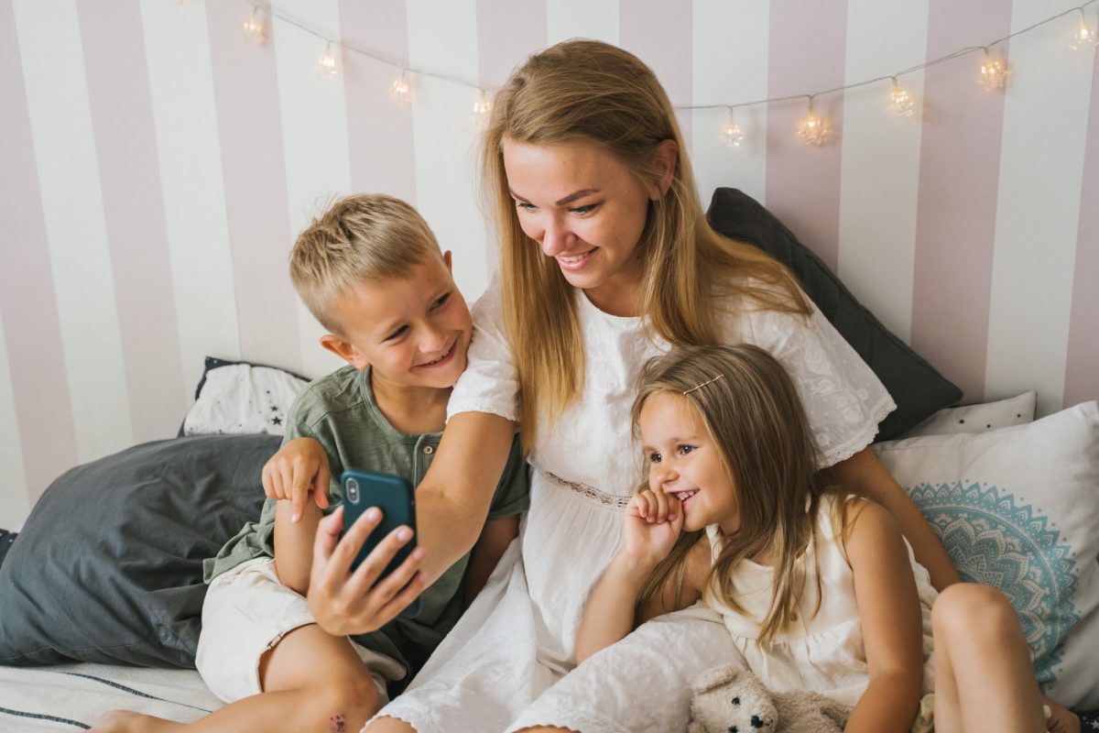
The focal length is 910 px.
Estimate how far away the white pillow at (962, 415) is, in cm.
155.3
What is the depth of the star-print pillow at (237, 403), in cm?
194.2
